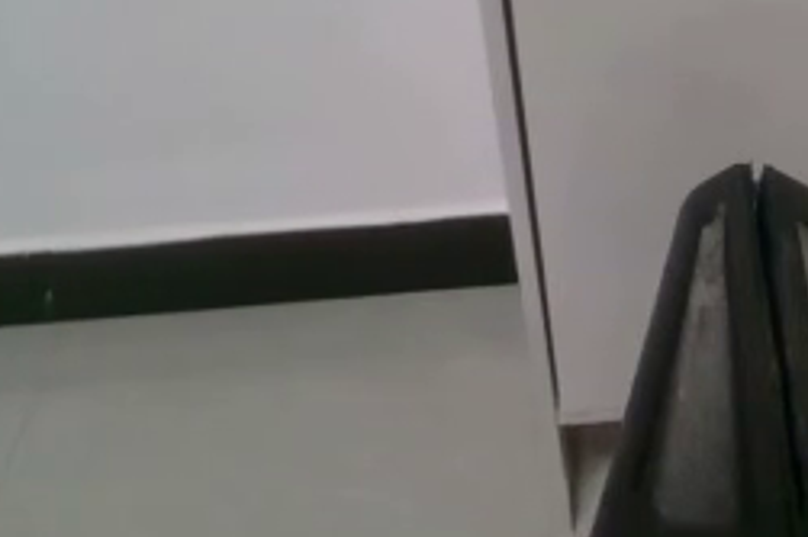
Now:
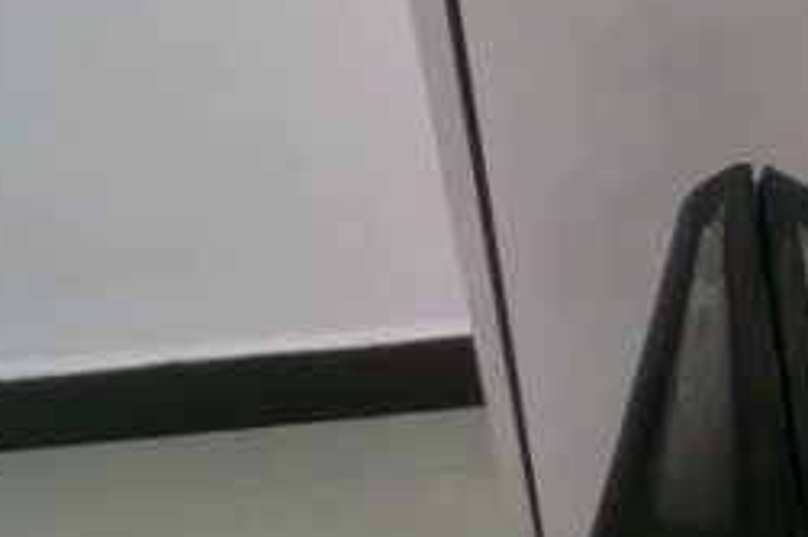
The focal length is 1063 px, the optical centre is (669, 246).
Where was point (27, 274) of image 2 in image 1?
[103, 150]
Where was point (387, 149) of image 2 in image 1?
[419, 36]
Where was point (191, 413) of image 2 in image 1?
[240, 284]
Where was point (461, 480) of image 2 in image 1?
[479, 341]
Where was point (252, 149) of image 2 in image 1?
[303, 34]
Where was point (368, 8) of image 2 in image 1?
out of view
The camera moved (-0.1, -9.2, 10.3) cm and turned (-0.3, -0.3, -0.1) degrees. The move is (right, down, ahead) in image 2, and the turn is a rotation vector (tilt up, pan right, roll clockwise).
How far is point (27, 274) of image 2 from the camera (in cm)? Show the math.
In image 1: (103, 150)
Lens distortion: small
Corrected for the turn = (103, 150) rotated by (0.3, 0.3, 0.1) degrees = (110, 144)
Parallax in y = 144 − 274 = -130 px
Pixels from centre = 144 − 246 = -102 px
Depth = (focal length × move down − pixels from centre × move ahead) ÷ parallax = (1063 × (-9.2) − (-102) × 10.3) ÷ (-130) = (-9779.6 − (-1050.6)) ÷ (-130) = -8729 ÷ (-130) = 67.1 cm
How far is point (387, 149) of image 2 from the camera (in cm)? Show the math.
In image 1: (419, 36)
Lens distortion: small
Corrected for the turn = (419, 36) rotated by (0.3, 0.3, 0.1) degrees = (425, 30)
Parallax in y = 30 − 149 = -119 px
Pixels from centre = 30 − 246 = -216 px
Depth = (focal length × move down − pixels from centre × move ahead) ÷ parallax = (1063 × (-9.2) − (-216) × 10.3) ÷ (-119) = (-9779.6 − (-2224.8)) ÷ (-119) = -7554.8 ÷ (-119) = 63.5 cm
